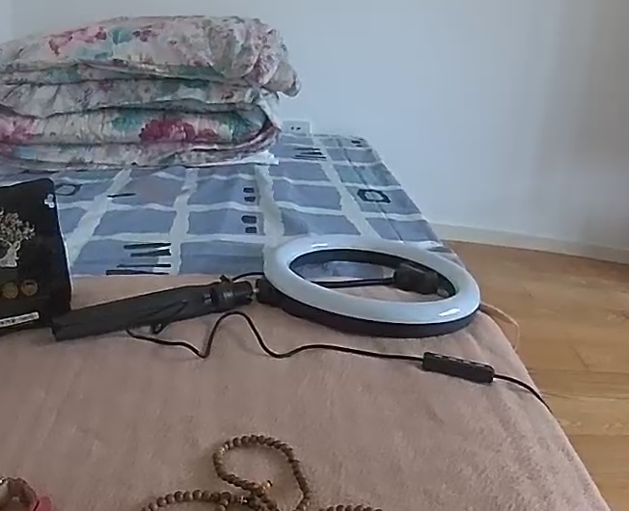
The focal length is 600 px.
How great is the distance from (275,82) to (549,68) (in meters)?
0.957

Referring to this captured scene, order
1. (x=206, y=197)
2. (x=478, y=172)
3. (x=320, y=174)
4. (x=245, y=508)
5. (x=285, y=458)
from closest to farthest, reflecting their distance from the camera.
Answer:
(x=245, y=508), (x=285, y=458), (x=206, y=197), (x=320, y=174), (x=478, y=172)

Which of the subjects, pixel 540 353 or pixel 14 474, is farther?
pixel 540 353

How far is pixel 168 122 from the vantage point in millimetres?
1203

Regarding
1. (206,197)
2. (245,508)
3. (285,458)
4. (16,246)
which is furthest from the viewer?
(206,197)

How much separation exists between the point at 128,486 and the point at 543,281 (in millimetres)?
1526

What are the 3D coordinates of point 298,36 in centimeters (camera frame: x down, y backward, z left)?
(-62.6, -160.2, 3.7)

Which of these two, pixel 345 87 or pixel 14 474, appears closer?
pixel 14 474

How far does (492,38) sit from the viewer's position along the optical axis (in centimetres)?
163.3

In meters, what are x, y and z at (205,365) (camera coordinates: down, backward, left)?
(0.097, -0.517, 0.097)

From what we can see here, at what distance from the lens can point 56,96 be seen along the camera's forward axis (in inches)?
44.81

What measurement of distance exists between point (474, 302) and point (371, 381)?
0.192 metres

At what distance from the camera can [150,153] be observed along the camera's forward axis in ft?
3.999

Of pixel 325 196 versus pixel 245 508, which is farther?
pixel 325 196

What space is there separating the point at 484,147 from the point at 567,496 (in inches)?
58.82

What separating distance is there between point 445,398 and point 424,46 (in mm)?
1371

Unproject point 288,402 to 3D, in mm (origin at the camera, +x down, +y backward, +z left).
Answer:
(120, -475, 21)

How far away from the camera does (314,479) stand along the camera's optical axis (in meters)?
0.391

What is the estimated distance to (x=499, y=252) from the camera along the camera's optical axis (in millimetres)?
1827

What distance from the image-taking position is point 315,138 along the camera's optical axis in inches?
63.81

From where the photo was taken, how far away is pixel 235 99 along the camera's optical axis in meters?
1.185

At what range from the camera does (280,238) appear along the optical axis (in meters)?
0.869

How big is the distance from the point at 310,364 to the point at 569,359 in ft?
3.110
